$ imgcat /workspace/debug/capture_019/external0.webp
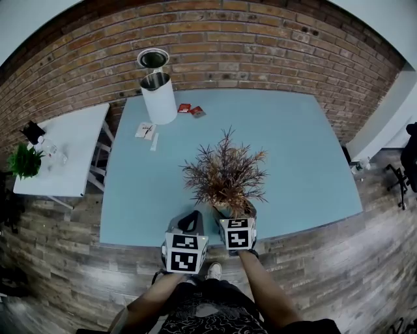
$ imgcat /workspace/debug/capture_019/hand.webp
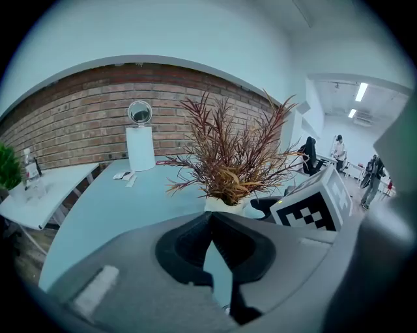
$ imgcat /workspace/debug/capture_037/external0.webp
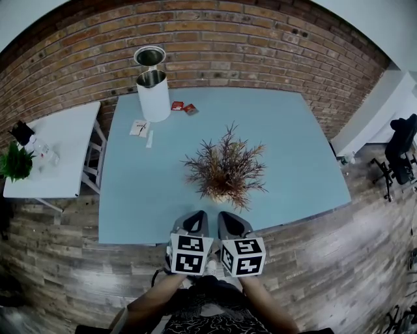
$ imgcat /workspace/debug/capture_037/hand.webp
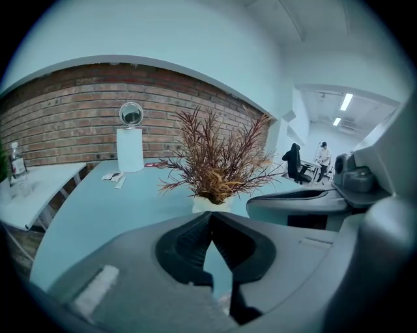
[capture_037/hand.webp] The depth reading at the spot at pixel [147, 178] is 0.420m.
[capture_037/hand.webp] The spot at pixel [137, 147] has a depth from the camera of 0.454m.
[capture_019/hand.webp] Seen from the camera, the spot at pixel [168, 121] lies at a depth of 0.701m.
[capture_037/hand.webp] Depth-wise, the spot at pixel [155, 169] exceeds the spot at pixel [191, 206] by 0.233m.
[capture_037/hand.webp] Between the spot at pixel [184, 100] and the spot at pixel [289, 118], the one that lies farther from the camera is the spot at pixel [289, 118].
